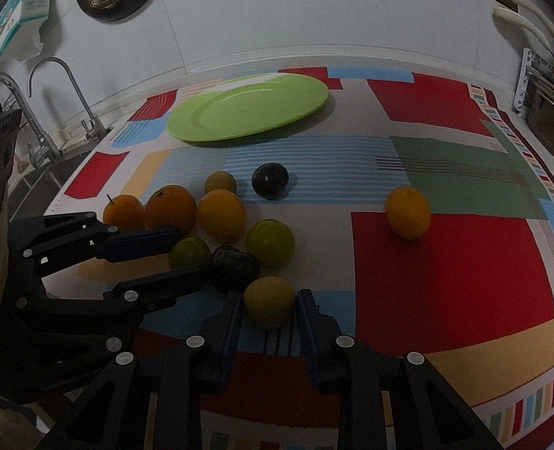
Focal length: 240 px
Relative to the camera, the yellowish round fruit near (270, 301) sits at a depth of 109mm.
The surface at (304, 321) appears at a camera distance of 94mm.
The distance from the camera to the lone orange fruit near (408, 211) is 131mm.
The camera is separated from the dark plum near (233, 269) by 124mm.
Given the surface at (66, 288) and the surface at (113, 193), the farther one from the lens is the surface at (113, 193).
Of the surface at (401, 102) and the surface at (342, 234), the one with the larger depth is the surface at (401, 102).
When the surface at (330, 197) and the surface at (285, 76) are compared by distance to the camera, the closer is the surface at (330, 197).
